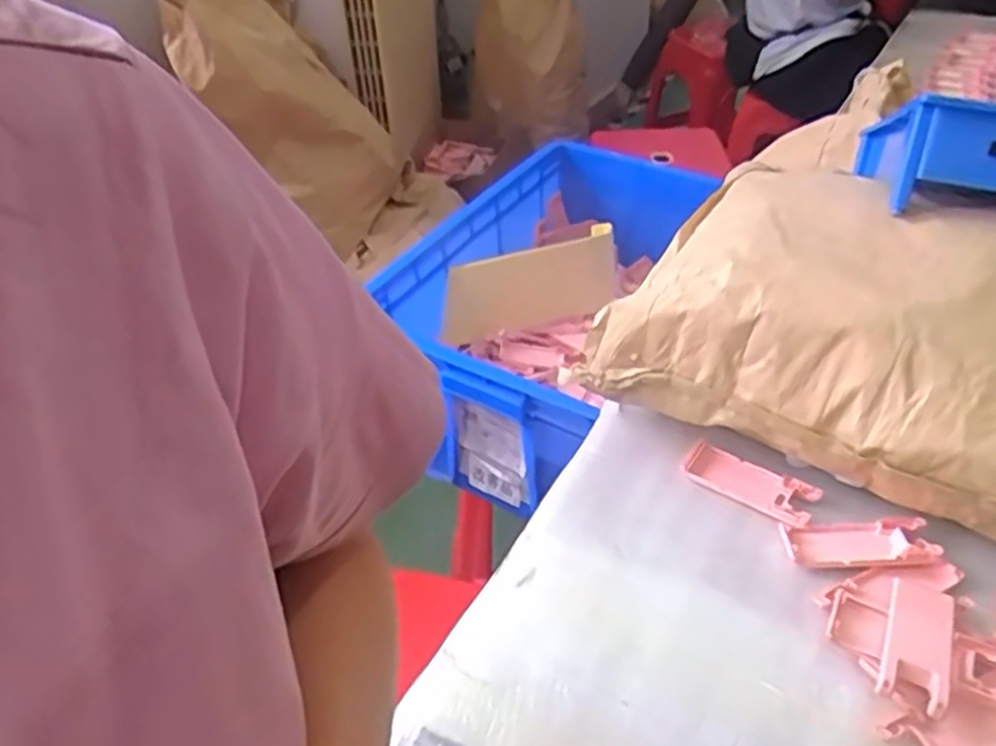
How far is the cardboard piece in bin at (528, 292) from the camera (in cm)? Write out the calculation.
Edges: (444, 314), (616, 263)
True size: about 26.0 cm
Apparent size = sqrt((616 - 444)^2 + (314 - 263)^2) = 179 px
Focal length: about 790 px
Distance = focal length * true size / apparent size = 790 * 26.0 / 179 = 114.7 cm
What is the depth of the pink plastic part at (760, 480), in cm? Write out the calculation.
Edges: (685, 456), (810, 514)
True size: about 11.1 cm
Apparent size = sqrt((810 - 685)^2 + (514 - 456)^2) = 138 px
Distance = focal length * true size / apparent size = 790 * 11.1 / 138 = 63.5 cm
